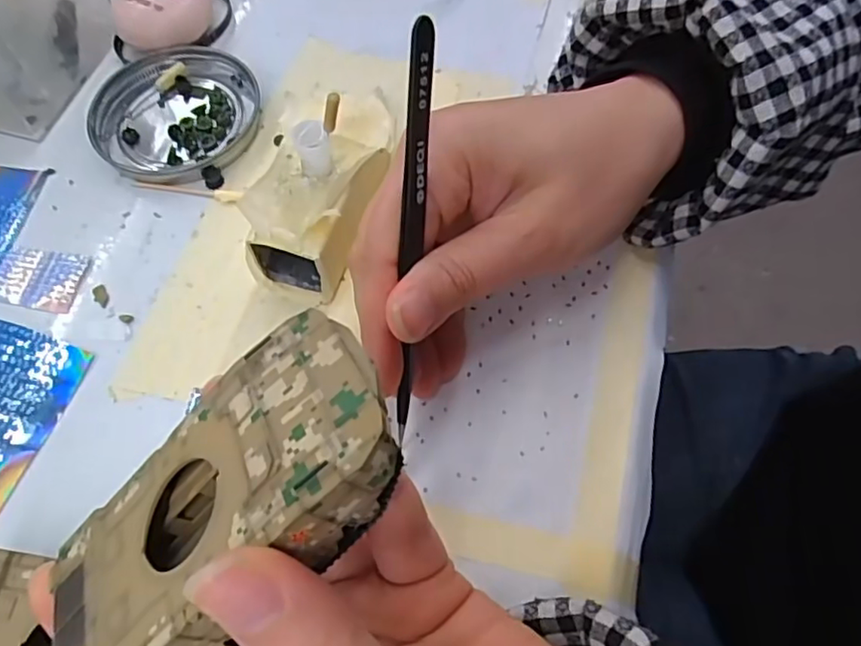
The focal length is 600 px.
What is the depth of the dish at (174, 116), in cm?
28.9
